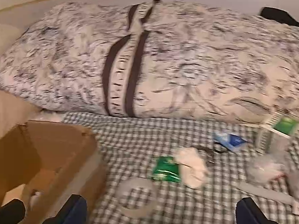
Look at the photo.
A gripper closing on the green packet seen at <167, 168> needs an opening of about 0.054 m.
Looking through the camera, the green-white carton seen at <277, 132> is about 0.409 m away.
